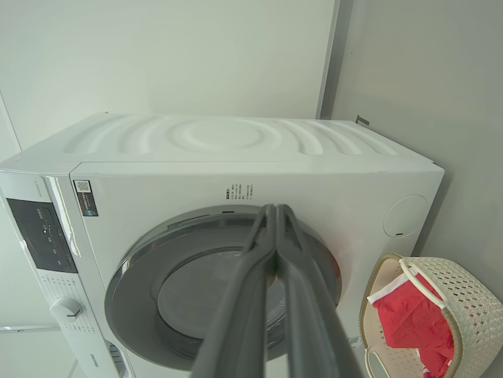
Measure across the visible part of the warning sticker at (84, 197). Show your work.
True size ~ 6.0 cm
Opposite edges: (80, 180), (90, 216)
Size in the image = sqrt((90 - 80)**2 + (216 - 180)**2) = 37 px
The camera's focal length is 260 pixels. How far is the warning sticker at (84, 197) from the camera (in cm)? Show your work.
Distance = focal length * true size / size in the image = 260 * 6.0 / 37 = 42.2 cm
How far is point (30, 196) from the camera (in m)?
0.391
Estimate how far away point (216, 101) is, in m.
0.931
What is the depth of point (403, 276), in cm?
50.3
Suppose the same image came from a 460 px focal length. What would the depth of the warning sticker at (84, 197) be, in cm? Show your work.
Distance = focal length * true size / size in the image = 460 * 6.0 / 37 = 74.6 cm
